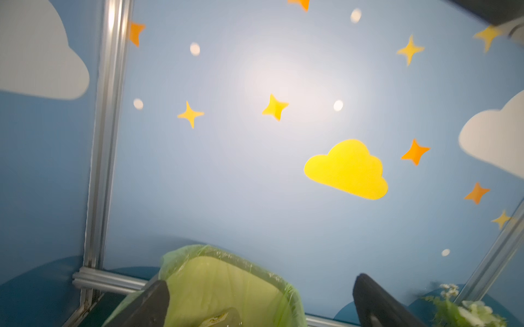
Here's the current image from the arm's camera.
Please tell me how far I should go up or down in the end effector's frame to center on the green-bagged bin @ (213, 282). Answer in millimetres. Move the gripper 265 millimetres down.
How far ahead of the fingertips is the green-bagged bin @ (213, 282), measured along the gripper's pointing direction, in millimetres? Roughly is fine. It's 197 millimetres.
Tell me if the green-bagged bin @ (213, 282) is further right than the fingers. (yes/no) no
